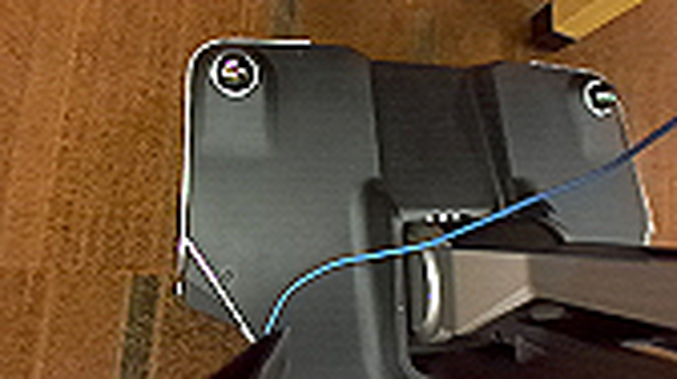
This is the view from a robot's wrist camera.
From the camera's point of view, which is nearer: the spot at (259, 26) or the spot at (66, 195)? Answer: The spot at (66, 195)
How far is it from the spot at (259, 26) over to the spot at (445, 243)? Report lengths in centimetres. Answer: 57.9 centimetres
Say the depth of the spot at (300, 122). Report lengths in centimetres. Answer: 44.0 centimetres
I need to know which is nearer the camera, the spot at (554, 82) or the spot at (34, 66). Answer: The spot at (554, 82)
Estimate the distance between the camera and the spot at (445, 243). Report lengths in centimetres. Answer: 40.8 centimetres
How far does the camera sit from the spot at (578, 106)? Report lengths in centimetres. Answer: 55.2 centimetres
